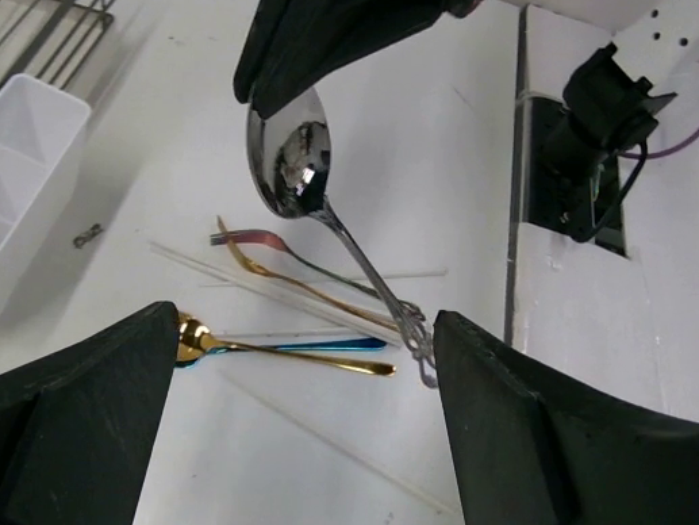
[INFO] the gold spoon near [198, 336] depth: 425 mm
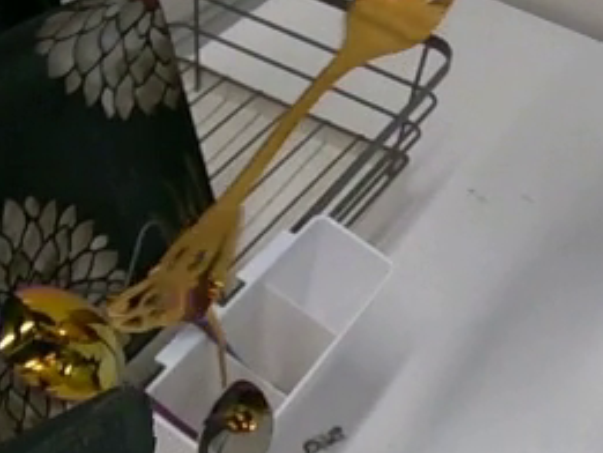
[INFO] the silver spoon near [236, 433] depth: 335 mm
